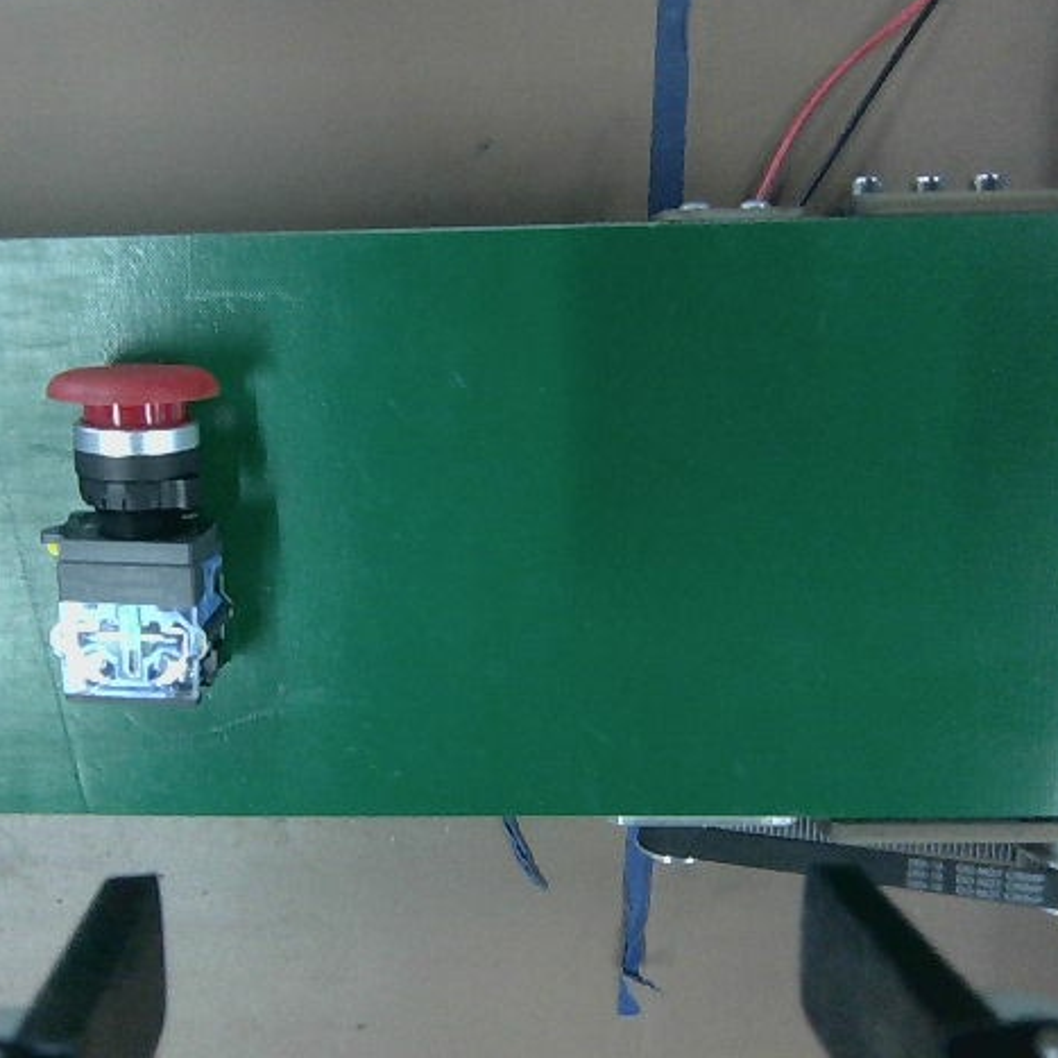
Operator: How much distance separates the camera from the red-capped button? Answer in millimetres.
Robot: About 249 mm
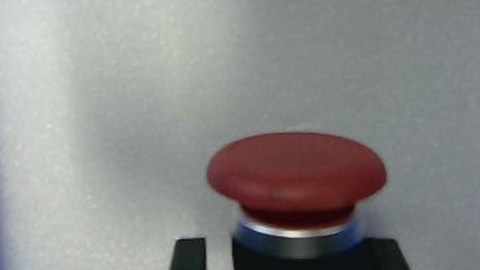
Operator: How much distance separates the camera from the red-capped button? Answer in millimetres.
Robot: About 133 mm
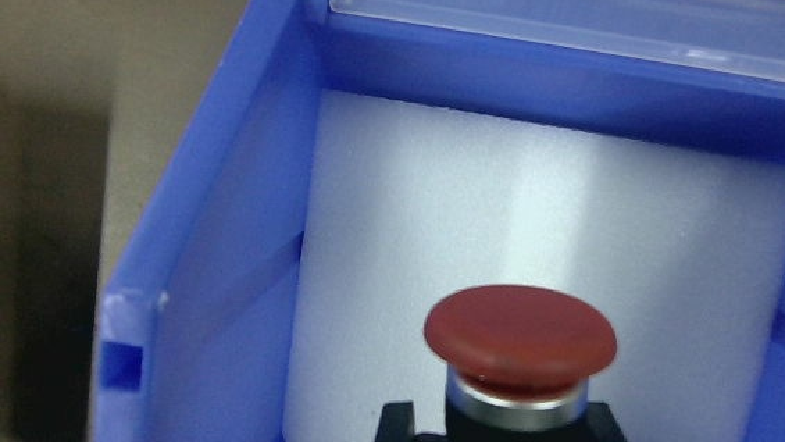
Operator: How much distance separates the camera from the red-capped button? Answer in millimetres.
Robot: About 133 mm
